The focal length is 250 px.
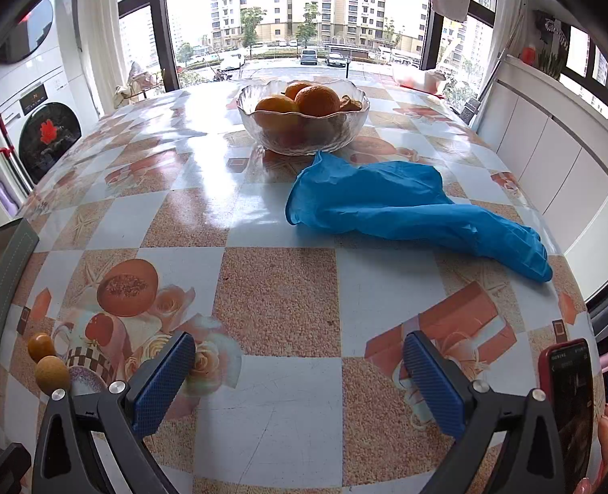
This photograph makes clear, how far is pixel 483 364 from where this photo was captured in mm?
98

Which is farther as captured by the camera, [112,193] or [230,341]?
[112,193]

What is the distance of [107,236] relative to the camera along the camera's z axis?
152 millimetres

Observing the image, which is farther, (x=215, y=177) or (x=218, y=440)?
(x=215, y=177)

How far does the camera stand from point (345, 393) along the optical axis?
95 millimetres

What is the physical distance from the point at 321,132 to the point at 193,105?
0.288m

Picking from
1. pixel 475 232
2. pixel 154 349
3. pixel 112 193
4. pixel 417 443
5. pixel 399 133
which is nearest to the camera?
pixel 417 443

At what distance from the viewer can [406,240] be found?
0.498 feet

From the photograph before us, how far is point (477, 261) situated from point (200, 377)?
18.4 cm

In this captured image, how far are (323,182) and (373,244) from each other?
0.048 metres

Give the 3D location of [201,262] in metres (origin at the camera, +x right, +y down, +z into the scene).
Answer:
(-0.061, 0.008, 0.138)

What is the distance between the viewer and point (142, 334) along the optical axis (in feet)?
0.352

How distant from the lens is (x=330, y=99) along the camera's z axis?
179 mm

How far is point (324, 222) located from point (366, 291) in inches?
1.85

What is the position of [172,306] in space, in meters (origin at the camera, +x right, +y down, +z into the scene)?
(-0.072, 0.032, 0.119)

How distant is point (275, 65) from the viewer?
328.8 cm

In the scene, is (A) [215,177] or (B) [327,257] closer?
(B) [327,257]

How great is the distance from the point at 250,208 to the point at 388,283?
10.3 cm

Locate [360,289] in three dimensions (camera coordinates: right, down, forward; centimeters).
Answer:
(3.0, 2.2, 12.9)

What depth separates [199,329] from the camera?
112mm

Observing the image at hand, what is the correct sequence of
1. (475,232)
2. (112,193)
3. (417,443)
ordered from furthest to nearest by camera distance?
(112,193), (475,232), (417,443)

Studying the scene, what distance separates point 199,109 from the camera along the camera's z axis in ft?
1.036

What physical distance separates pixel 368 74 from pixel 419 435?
12.591 feet
